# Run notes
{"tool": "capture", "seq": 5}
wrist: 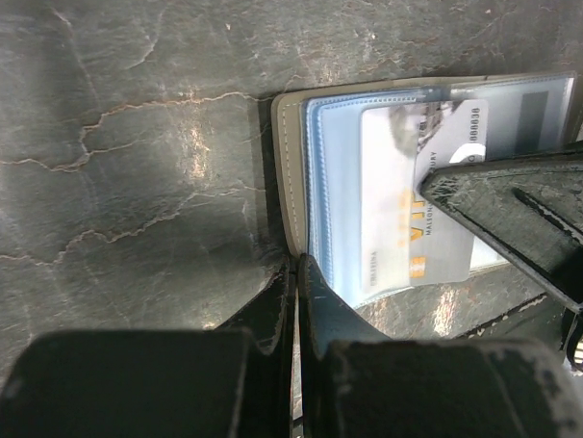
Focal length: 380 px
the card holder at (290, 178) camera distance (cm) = 13.6
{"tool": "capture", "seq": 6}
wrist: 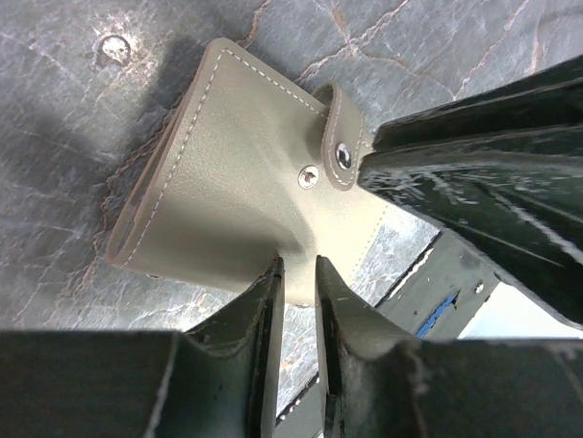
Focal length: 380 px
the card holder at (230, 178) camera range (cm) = 12.2
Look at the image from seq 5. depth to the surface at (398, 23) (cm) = 14.6
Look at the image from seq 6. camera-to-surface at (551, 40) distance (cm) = 23.7
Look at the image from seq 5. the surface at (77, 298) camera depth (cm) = 11.8
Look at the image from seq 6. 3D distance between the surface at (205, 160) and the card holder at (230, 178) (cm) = 1.0
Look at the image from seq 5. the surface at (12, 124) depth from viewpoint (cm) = 9.6
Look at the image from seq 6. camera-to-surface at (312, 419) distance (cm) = 23.3
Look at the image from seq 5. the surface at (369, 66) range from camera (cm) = 14.5
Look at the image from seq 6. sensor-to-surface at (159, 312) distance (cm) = 14.5
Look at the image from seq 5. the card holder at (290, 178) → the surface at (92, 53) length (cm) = 7.0
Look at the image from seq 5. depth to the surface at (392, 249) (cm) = 16.9
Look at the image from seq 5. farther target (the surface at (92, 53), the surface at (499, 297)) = surface at (499, 297)
